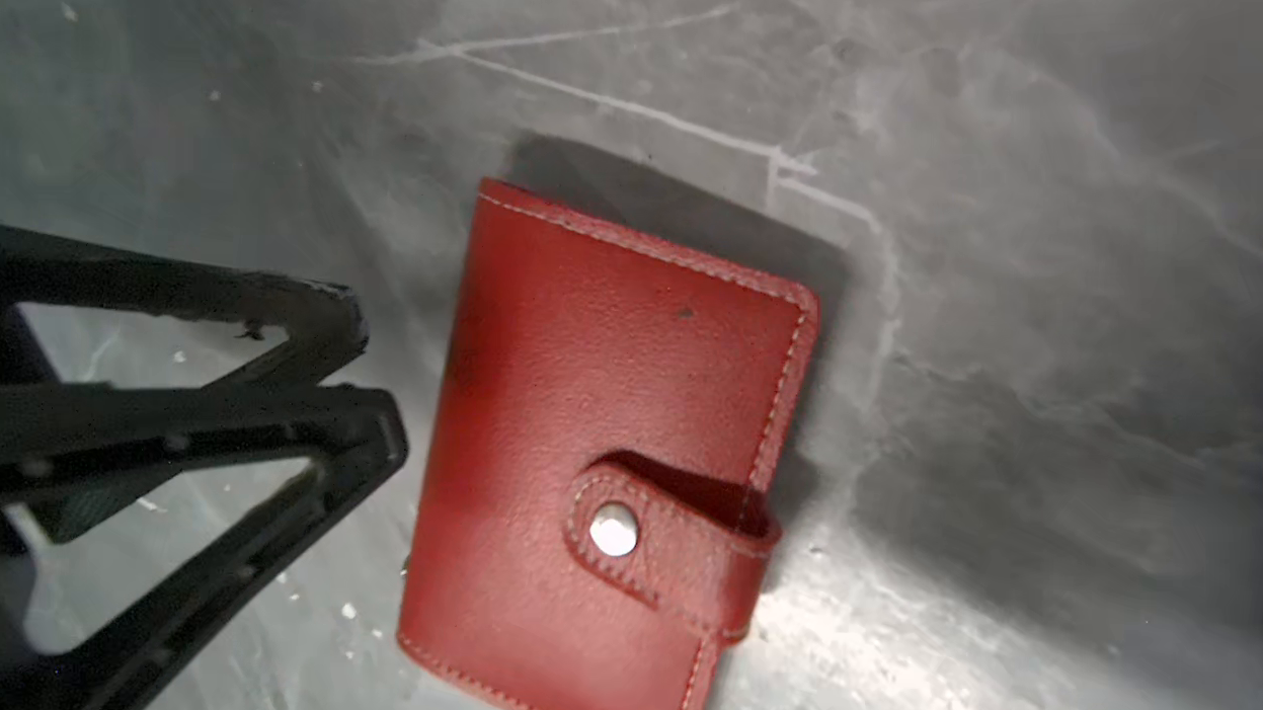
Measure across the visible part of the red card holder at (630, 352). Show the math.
Physical size ≈ 7.3 cm
Edge pixels: (430, 450), (770, 515)
Size in pixels = sqrt((770 - 430)^2 + (515 - 450)^2) = 346 px
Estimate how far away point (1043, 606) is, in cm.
12.2
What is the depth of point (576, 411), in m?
0.133
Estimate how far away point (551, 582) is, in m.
0.140
